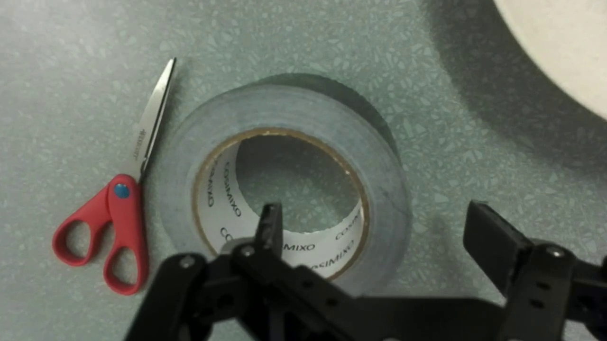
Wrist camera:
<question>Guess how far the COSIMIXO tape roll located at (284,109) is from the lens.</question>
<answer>13.7cm</answer>
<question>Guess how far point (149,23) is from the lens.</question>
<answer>18.7cm</answer>
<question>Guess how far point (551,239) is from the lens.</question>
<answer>19.1cm</answer>
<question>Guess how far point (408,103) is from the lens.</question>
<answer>18.0cm</answer>
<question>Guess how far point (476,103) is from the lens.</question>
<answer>17.4cm</answer>
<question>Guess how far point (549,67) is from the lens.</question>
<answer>13.2cm</answer>
